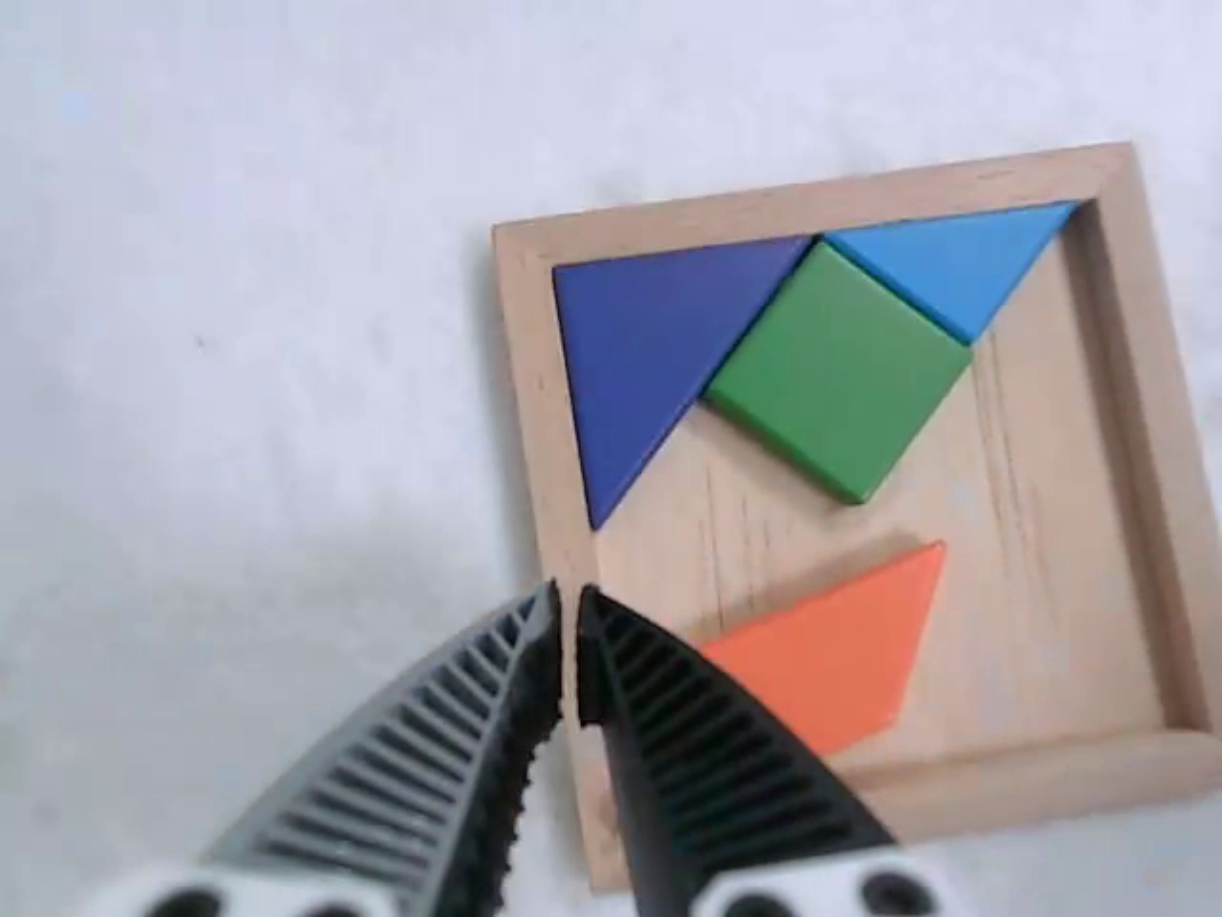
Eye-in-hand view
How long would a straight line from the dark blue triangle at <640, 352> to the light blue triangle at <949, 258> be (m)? About 0.059 meters
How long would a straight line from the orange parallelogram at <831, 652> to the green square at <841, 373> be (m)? About 0.050 meters
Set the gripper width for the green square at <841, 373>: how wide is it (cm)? About 3.4 centimeters
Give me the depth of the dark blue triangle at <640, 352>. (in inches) About 6.1 inches
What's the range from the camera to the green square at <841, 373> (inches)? About 6.1 inches
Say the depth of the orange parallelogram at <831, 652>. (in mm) About 153 millimeters
